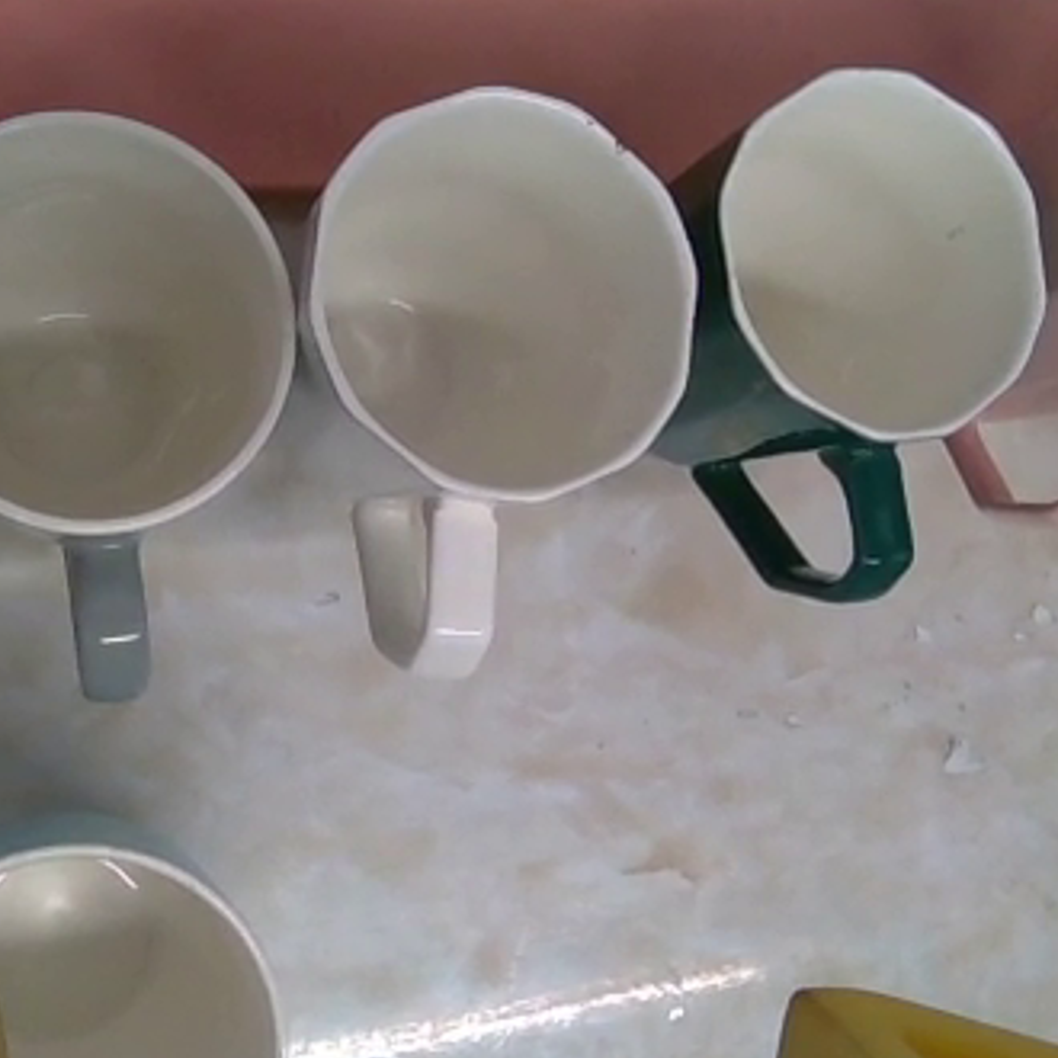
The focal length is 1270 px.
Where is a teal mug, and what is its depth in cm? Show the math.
Position in the image: (870, 283)
Edge pixels: (724, 523), (960, 107)
Size in the image = √((960 - 724)² + (523 - 107)²) = 478 px
Real size ≈ 11.5 cm
Depth = focal length × real size / size in the image = 1270 × 11.5 / 478 = 30.6 cm
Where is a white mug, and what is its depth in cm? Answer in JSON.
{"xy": [501, 283], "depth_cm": 32.0}
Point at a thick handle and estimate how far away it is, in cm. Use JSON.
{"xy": [428, 549], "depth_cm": 26.1}
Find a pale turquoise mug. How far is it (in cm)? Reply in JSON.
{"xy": [123, 966], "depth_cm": 33.1}
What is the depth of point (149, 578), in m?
0.343
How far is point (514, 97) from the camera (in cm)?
25.3
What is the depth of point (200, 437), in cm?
29.7
